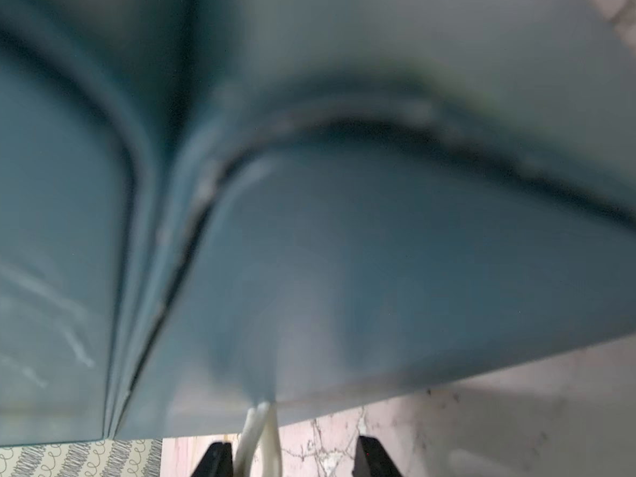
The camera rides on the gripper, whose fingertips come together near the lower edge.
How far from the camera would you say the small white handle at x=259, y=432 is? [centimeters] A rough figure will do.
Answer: about 10cm
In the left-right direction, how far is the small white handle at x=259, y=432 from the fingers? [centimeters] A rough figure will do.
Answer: left by 1cm
